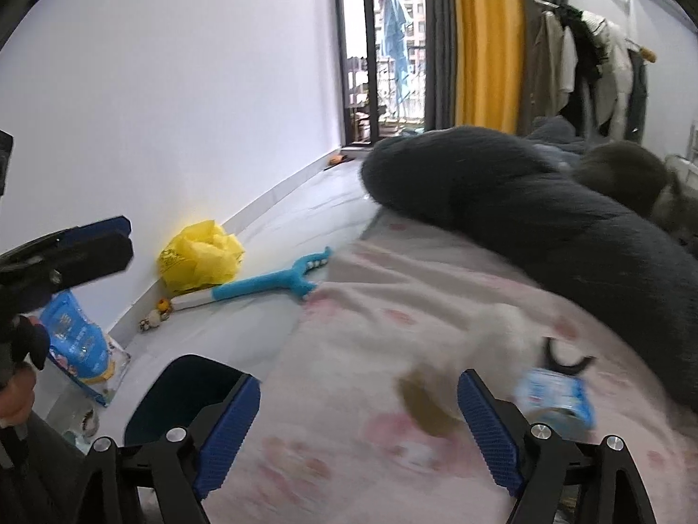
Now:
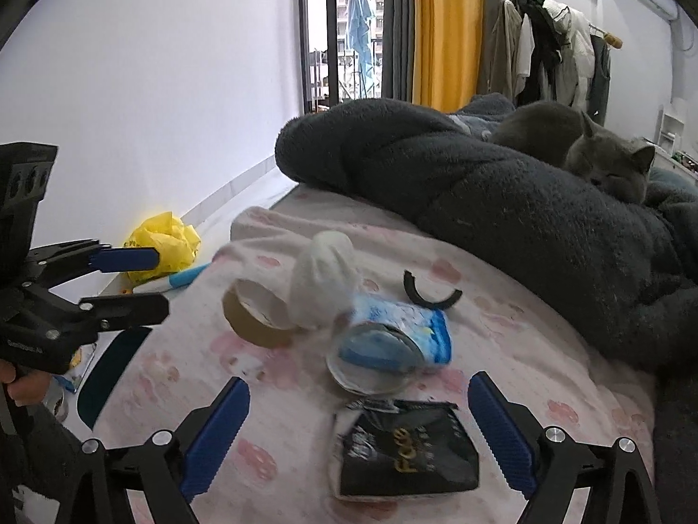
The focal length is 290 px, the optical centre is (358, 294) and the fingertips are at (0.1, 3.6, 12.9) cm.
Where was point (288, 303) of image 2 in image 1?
[454, 378]
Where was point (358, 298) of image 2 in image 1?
[523, 373]
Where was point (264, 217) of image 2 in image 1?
[373, 255]
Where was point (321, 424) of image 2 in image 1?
[500, 505]
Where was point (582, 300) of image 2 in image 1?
[674, 360]
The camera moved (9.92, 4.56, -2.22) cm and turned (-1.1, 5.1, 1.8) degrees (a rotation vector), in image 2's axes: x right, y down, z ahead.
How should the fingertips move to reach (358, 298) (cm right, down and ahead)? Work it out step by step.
In image 1: (523, 373)
Lens distortion: too large to triangulate
Depth ≈ 21.2 cm
Right of the camera = (x - centre x) * depth / focal length = (358 - 358) * 21.2 / 290 = 0.0 cm
Down from the camera = (y - centre y) * depth / focal length = (298 - 294) * 21.2 / 290 = 0.3 cm
Offset = (right, down, depth) - fingertips = (0.0, 0.3, 21.2) - (0.1, 3.6, 12.9) = (-0.1, -3.3, 8.3) cm
Between the fingers? no
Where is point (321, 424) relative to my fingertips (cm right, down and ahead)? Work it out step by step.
In image 1: (500, 505)
Lens distortion: too large to triangulate
Depth ≈ 15.3 cm
Right of the camera ≈ -2.1 cm
Down from the camera ≈ 7.4 cm
Offset = (right, down, depth) - fingertips = (-2.1, 7.4, 15.3) - (0.1, 3.6, 12.9) = (-2.2, 3.8, 2.4) cm
Between the fingers? no
